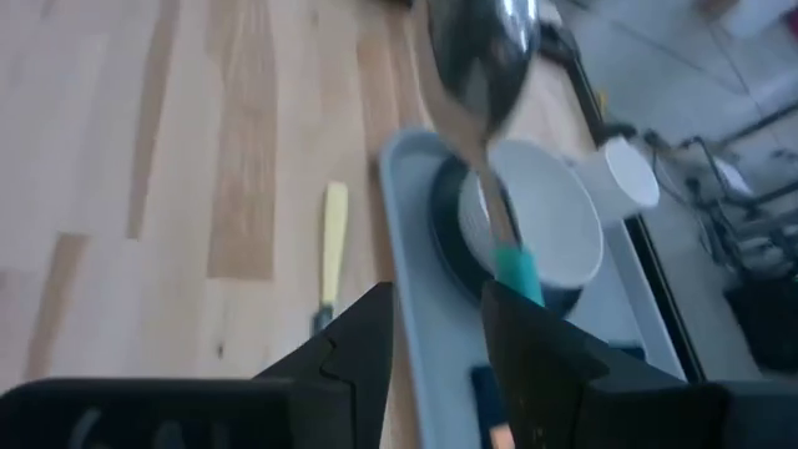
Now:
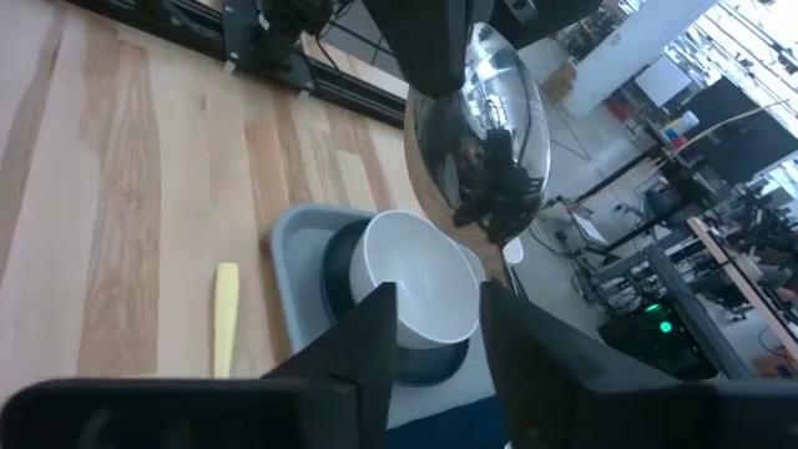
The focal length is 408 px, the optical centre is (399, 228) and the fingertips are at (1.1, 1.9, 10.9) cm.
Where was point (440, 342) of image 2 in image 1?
[557, 283]
